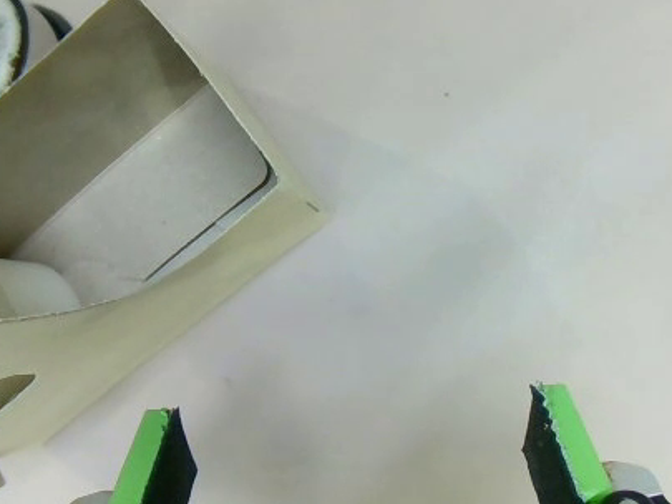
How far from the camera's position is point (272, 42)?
254 millimetres

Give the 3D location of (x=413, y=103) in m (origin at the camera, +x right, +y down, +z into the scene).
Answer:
(0.032, -0.061, 0.242)

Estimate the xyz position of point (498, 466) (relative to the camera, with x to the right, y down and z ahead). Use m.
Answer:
(0.065, 0.087, 0.226)

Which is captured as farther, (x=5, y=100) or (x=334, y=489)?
(x=334, y=489)

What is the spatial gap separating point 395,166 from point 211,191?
7.8cm

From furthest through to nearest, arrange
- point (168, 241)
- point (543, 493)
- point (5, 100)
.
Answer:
1. point (168, 241)
2. point (5, 100)
3. point (543, 493)

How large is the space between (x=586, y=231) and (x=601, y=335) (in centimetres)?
4.3

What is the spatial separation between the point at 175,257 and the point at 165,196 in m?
0.027

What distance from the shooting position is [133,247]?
0.839 ft

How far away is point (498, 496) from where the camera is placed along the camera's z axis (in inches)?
8.86

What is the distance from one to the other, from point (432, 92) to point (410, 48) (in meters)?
0.022

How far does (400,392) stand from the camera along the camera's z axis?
23.5cm

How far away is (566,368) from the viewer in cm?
22.5

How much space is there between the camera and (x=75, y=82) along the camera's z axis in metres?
0.194

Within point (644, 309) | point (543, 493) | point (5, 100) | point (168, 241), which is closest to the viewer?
point (543, 493)

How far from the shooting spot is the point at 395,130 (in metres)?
0.243

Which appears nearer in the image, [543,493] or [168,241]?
[543,493]

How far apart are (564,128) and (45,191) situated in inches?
8.77

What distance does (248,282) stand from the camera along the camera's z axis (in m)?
0.247

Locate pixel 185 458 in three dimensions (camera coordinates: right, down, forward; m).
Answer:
(-0.036, 0.049, 0.135)

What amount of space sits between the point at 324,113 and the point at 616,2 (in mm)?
140

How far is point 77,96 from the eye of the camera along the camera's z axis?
7.97 inches

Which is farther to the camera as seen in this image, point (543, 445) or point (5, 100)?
point (5, 100)
